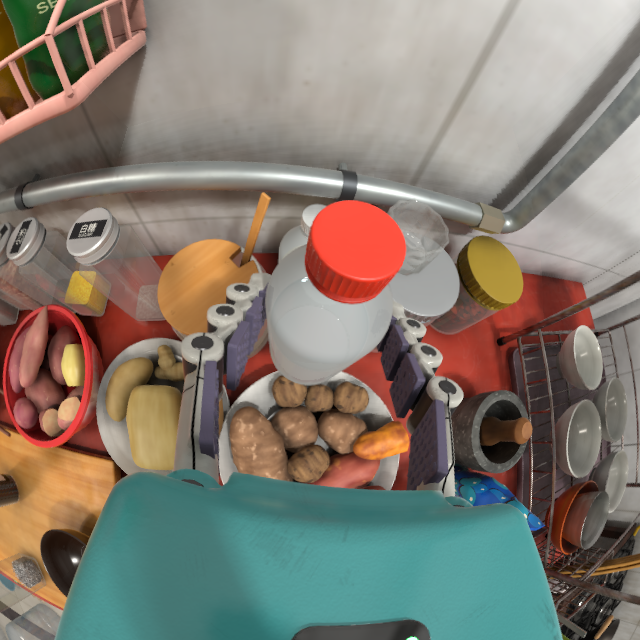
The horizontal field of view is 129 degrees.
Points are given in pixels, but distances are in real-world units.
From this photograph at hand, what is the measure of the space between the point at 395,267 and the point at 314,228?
0.094 ft

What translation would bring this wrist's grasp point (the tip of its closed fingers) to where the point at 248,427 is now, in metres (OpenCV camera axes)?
(-0.070, 0.101, 0.098)

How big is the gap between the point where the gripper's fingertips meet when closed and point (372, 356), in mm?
212

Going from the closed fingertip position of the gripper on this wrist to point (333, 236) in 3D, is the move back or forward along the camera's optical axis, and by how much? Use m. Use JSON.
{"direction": "back", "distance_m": 0.062}

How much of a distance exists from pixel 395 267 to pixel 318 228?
1.08 inches

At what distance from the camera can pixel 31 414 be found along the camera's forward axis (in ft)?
0.652

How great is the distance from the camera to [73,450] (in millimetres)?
235

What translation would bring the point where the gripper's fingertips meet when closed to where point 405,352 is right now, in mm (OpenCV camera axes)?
(36, 15, -27)

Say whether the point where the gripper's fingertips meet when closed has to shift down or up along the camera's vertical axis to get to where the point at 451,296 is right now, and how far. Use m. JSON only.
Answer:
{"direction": "up", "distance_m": 0.020}

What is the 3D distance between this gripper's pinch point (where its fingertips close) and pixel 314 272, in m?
0.058

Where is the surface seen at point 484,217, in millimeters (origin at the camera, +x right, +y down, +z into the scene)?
(171, -106, 248)

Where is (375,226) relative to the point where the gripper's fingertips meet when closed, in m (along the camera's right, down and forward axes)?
(0.016, -0.031, -0.058)

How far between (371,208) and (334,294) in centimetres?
3.3

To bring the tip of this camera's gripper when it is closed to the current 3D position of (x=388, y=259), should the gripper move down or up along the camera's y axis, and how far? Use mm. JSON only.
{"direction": "up", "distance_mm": 18}

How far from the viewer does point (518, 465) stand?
316mm

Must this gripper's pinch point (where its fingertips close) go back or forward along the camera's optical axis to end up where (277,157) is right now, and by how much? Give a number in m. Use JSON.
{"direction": "forward", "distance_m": 0.073}

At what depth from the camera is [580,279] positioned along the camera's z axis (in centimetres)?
47.0

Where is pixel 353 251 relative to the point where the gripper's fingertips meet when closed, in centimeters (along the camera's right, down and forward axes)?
(0.8, -2.0, -6.3)

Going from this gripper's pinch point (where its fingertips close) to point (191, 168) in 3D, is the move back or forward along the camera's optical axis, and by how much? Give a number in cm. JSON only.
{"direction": "forward", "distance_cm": 3.7}

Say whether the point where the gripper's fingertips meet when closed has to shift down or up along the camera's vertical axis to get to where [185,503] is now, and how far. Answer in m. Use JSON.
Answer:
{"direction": "down", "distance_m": 0.028}
